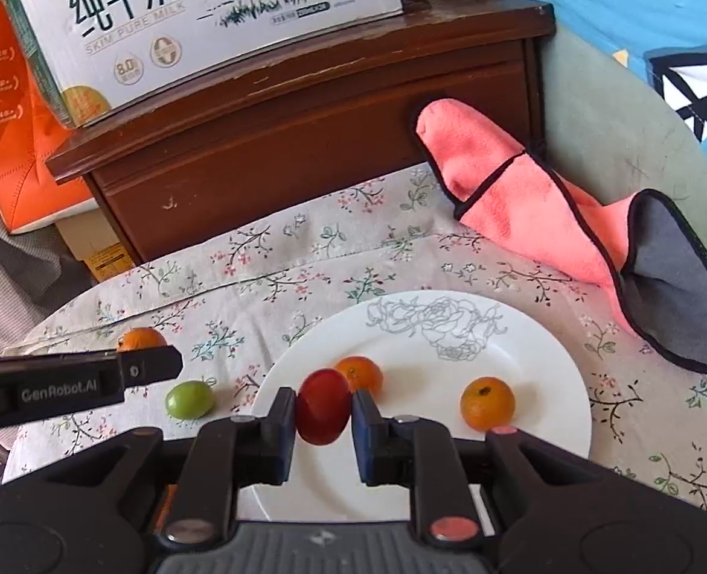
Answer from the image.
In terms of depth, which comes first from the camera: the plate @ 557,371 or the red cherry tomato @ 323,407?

The red cherry tomato.

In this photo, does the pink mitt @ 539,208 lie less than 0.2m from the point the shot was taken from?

No.

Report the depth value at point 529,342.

0.284m.

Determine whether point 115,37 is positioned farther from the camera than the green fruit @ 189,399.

Yes.

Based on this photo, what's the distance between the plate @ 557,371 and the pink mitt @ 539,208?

0.161m.

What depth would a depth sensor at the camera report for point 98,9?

0.322m.

